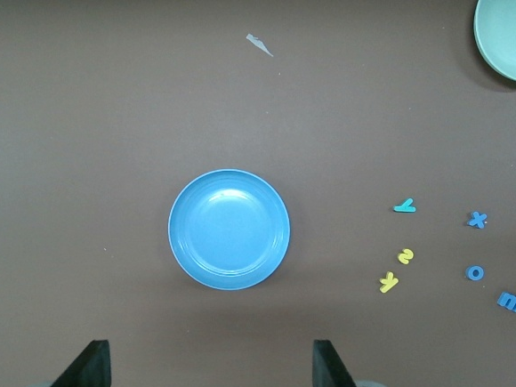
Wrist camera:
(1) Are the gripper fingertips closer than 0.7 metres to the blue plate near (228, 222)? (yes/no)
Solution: Yes.
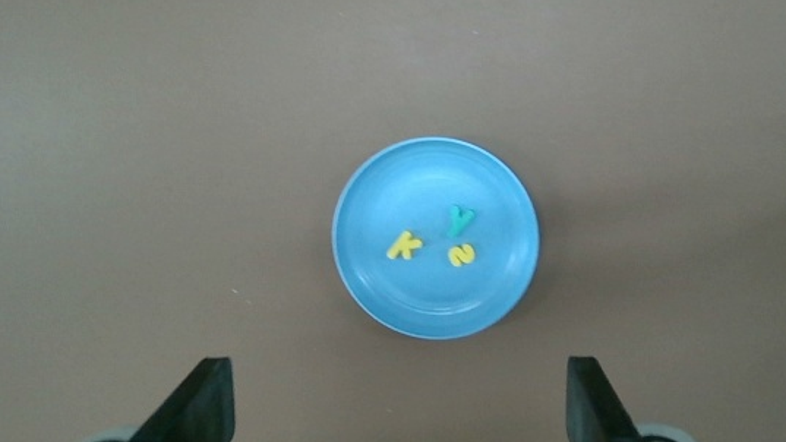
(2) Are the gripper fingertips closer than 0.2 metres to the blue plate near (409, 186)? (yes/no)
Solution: No.
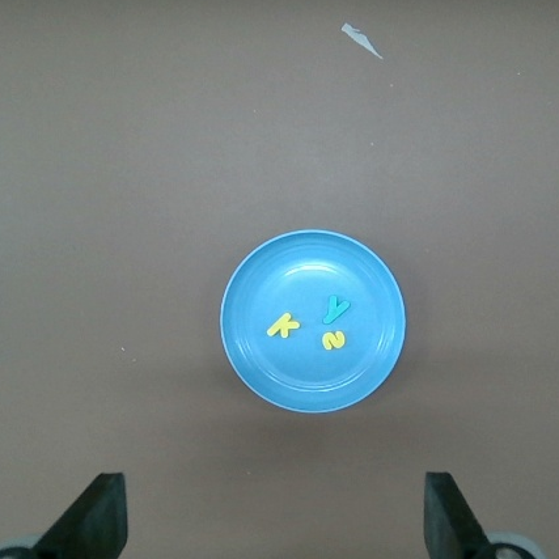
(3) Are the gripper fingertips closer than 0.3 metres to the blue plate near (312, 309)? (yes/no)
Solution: No.
